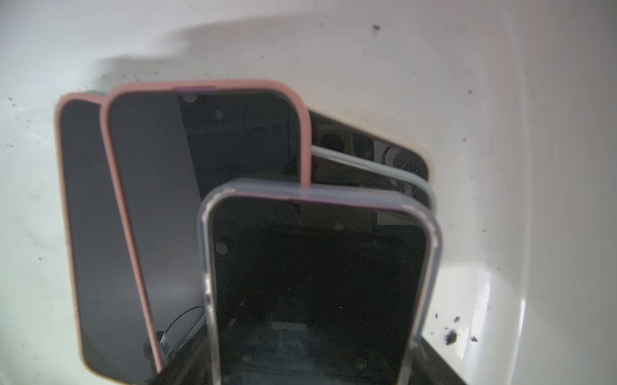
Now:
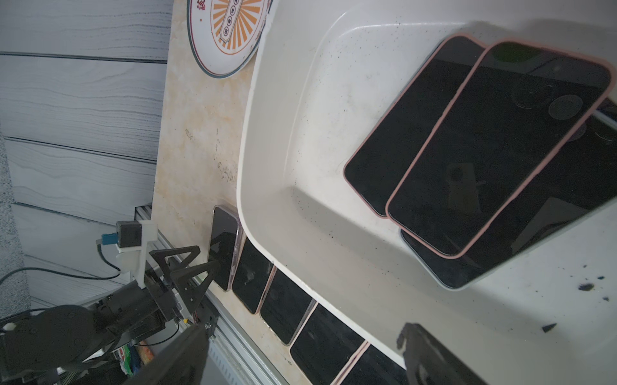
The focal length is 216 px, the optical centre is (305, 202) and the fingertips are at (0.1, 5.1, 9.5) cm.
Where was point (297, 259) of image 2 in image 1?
out of view
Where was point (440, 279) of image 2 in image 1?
out of view
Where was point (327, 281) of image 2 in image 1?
out of view
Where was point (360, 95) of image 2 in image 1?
[45, 227]
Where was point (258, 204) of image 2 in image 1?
out of view
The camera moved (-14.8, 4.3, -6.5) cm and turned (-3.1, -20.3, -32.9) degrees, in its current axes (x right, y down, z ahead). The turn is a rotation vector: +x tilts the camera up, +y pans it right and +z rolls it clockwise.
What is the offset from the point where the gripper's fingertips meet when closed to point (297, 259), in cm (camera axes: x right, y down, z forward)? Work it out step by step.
In image 1: out of view, so can't triangulate
Depth by eye ≈ 24.0 cm
Right of the camera ≈ -0.9 cm
Down from the camera ≈ 5.9 cm
From the fingertips = (right, down, depth) - fingertips = (-0.9, 5.9, 24.0) - (0.1, 5.1, 9.5) = (-1.0, 0.8, 14.5) cm
Is that point where the fingertips would close? no
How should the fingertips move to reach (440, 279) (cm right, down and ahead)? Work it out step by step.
In image 1: out of view, so can't triangulate
Depth by eye ≈ 20.0 cm
Right of the camera ≈ 12.5 cm
Down from the camera ≈ 6.7 cm
From the fingertips = (right, down, depth) - fingertips = (12.5, 6.7, 20.0) - (0.1, 5.1, 9.5) = (12.4, 1.6, 10.5) cm
Is that point where the fingertips would close? no
